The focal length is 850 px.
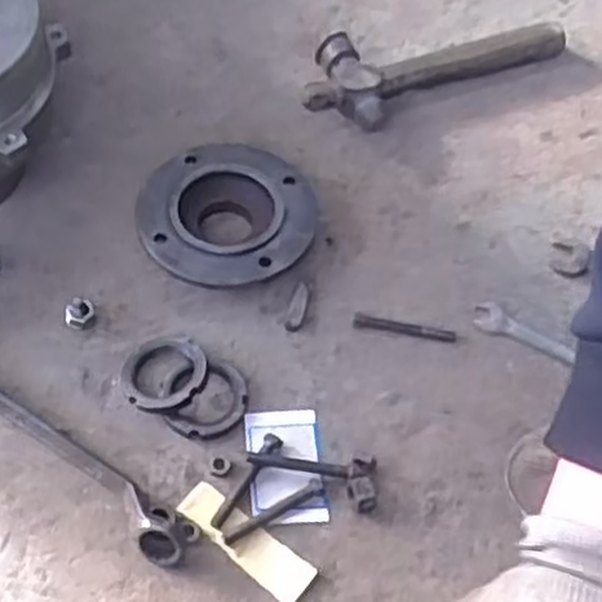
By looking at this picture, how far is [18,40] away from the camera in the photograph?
64.9 centimetres

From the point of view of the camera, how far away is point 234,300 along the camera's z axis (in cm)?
72.2

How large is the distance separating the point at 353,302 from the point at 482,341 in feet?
0.361

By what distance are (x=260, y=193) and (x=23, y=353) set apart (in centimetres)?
24.7

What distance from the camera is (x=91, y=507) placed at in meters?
0.611

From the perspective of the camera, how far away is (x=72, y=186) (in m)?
0.784

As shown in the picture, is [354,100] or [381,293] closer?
[381,293]

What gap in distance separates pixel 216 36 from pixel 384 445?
47.7 centimetres

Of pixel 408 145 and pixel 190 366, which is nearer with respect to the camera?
pixel 190 366

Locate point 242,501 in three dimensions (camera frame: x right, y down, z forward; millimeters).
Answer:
(-44, 151, 625)

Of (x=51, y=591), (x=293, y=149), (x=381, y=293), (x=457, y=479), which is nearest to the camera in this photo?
(x=51, y=591)

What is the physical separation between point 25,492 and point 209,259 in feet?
0.788

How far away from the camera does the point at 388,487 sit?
2.113 feet

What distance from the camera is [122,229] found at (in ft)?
2.462

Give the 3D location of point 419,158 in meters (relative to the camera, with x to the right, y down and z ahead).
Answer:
(0.109, -0.133, 0.834)

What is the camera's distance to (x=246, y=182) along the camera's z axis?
2.474ft

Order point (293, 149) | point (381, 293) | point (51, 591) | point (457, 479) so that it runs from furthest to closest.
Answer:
point (293, 149) > point (381, 293) > point (457, 479) > point (51, 591)

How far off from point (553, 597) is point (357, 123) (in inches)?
22.60

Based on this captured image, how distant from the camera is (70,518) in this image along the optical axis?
0.604m

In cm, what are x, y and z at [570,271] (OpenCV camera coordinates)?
(23.0, -2.3, 77.0)

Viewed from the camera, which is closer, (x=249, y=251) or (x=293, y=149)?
(x=249, y=251)

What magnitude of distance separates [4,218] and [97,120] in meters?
0.147

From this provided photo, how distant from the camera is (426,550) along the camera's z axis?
2.038ft
